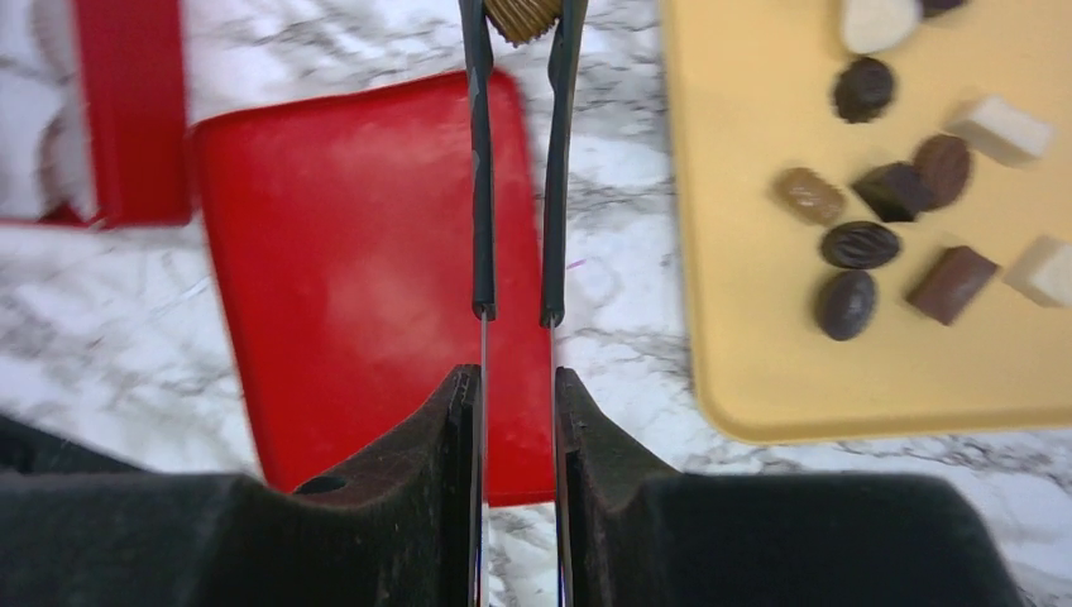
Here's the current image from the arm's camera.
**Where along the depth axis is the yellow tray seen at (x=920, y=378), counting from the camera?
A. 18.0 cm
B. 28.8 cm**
B. 28.8 cm

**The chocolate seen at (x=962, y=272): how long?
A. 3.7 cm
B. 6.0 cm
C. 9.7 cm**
A. 3.7 cm

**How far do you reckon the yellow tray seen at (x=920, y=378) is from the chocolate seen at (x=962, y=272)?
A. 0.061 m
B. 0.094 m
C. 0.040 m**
A. 0.061 m

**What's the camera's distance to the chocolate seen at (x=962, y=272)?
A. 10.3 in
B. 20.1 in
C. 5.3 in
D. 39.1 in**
A. 10.3 in

